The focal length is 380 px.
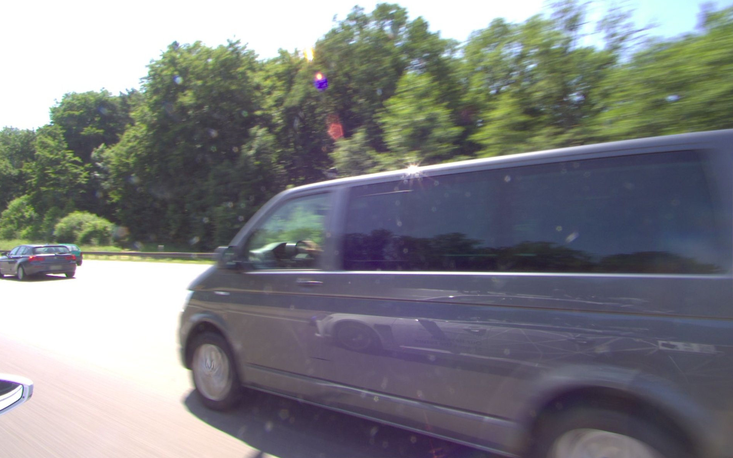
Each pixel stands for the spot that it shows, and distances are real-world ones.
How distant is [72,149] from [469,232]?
85.9 metres

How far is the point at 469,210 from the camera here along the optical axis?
218cm

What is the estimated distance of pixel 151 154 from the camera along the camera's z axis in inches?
1972

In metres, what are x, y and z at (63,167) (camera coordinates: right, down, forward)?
(-45.89, -8.88, 57.15)

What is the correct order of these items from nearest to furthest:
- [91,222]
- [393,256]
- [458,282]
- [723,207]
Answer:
[723,207], [458,282], [393,256], [91,222]

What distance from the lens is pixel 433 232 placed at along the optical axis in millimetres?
2247

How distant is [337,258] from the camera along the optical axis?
8.99 feet

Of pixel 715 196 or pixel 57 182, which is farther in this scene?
pixel 57 182

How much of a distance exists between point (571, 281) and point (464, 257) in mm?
561

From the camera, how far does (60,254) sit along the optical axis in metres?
14.8

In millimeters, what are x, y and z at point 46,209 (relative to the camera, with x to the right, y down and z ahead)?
(-48222, -2836, 56923)

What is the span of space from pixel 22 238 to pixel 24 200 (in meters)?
9.90

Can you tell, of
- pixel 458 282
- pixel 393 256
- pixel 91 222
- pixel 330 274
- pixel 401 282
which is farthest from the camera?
pixel 91 222

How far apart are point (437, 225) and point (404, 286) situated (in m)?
0.41

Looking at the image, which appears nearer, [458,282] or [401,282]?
[458,282]

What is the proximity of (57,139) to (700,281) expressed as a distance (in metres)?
82.8

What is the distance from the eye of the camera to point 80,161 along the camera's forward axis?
6553 centimetres

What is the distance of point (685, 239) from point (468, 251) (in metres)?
0.93

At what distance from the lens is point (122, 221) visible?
61241mm

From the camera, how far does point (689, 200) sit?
1.70 meters

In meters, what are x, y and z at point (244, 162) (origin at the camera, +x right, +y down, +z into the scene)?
(-13.36, -7.04, 41.57)

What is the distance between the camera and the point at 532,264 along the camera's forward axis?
187cm

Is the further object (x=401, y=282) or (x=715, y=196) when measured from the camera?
(x=401, y=282)
